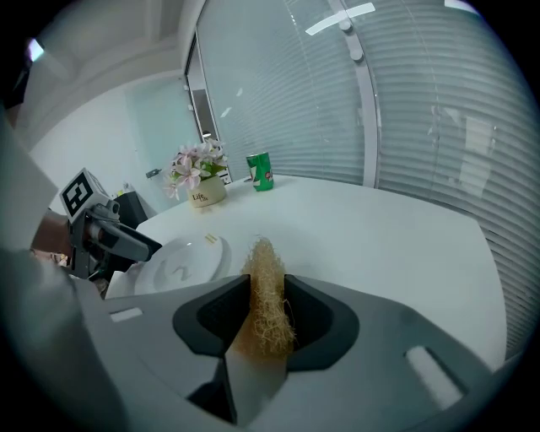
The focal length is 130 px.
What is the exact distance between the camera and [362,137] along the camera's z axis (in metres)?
0.268

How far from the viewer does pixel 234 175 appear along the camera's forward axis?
1.084m

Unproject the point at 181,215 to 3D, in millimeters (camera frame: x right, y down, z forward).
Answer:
(-272, 8, 356)

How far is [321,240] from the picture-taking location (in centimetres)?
16.5

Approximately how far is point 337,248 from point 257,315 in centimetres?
11.7

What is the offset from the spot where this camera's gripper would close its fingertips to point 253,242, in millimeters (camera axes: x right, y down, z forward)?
(-15, -8, 82)

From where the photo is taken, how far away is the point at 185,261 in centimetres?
17.1

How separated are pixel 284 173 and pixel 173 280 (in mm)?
556

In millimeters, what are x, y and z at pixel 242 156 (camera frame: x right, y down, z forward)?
(-176, -386, 821)

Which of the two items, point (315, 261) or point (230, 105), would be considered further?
point (230, 105)

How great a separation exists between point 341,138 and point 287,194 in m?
0.241

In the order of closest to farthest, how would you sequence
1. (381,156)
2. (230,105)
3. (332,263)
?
1. (332,263)
2. (381,156)
3. (230,105)

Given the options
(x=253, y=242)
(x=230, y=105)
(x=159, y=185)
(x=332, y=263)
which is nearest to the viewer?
(x=332, y=263)

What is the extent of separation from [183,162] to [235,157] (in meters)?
0.696

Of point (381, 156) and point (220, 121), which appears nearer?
point (381, 156)

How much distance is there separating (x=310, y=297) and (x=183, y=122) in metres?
2.236

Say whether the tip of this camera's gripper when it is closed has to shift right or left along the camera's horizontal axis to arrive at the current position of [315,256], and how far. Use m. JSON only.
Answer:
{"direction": "right", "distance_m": 0.064}

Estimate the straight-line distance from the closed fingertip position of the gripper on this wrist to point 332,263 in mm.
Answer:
82

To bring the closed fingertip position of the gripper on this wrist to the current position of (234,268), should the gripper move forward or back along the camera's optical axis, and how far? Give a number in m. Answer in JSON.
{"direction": "forward", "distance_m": 0.044}

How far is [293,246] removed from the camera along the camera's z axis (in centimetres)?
16.5

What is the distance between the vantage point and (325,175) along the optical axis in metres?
0.420

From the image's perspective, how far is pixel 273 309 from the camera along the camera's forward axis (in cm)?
8.8

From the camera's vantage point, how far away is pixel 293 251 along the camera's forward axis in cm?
15.7

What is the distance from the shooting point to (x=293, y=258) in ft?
0.487

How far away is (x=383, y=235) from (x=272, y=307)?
170mm

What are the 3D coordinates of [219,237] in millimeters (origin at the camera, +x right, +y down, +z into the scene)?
(-85, 43, 214)

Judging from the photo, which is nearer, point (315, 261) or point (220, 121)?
point (315, 261)
